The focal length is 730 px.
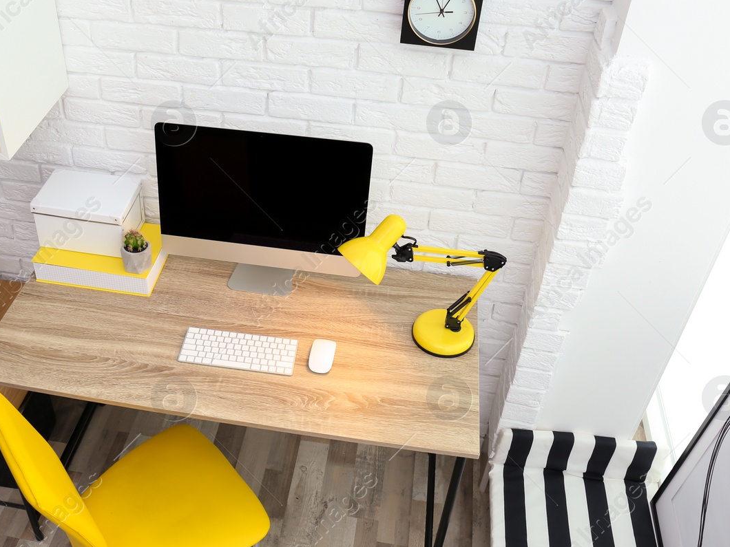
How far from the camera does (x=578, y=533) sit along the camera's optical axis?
2372 millimetres

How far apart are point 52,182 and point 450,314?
4.16ft

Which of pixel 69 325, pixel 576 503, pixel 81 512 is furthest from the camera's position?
pixel 576 503

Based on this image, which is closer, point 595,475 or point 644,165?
point 644,165

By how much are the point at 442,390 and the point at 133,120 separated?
120 cm

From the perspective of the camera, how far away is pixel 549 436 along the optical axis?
2490 mm

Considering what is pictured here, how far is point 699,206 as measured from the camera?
195 cm

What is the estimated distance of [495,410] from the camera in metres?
2.67

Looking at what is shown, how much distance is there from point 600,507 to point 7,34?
88.1 inches

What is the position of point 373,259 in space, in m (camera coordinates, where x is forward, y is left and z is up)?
(1.89, -0.02, 0.04)

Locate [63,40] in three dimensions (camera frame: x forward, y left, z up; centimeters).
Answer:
(203, 86, 66)

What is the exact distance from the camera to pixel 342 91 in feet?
6.72

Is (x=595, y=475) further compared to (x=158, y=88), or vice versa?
(x=595, y=475)

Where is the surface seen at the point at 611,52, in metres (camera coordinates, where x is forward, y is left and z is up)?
(1.78, -0.58, 0.52)

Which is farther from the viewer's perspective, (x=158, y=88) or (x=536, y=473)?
(x=536, y=473)

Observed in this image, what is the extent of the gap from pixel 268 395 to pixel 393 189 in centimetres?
73

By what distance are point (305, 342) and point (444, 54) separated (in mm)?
872

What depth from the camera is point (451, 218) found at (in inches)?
88.6

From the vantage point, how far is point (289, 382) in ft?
6.44

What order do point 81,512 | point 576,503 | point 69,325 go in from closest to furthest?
1. point 81,512
2. point 69,325
3. point 576,503

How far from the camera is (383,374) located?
6.58 ft

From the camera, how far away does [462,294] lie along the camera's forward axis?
2291 millimetres

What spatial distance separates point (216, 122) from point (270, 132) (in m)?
0.18
